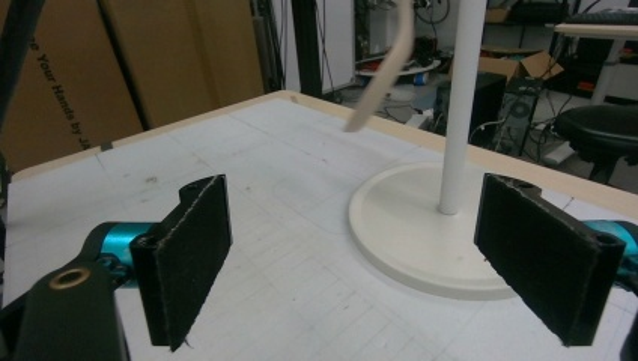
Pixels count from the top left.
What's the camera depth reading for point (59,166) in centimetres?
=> 55.0
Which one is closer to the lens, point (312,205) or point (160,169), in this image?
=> point (312,205)
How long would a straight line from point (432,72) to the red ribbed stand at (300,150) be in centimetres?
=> not in view
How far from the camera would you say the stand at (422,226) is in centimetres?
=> 32.2
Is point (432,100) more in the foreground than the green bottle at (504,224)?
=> not in view
